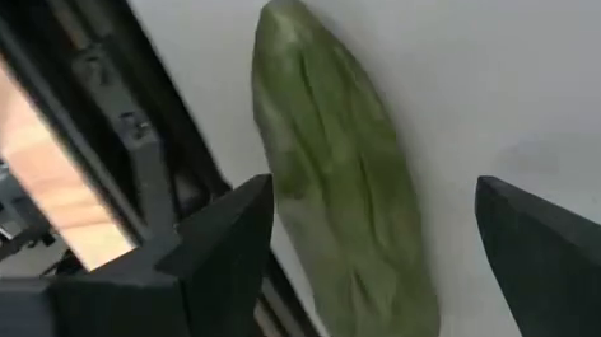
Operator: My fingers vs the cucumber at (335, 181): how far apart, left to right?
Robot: 11 mm to the left, approximately.
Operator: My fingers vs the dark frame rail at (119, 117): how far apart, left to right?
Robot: 92 mm to the left, approximately.
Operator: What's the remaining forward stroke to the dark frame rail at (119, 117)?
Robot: 48 mm along the approach axis.
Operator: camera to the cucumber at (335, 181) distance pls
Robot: Approximately 117 mm.
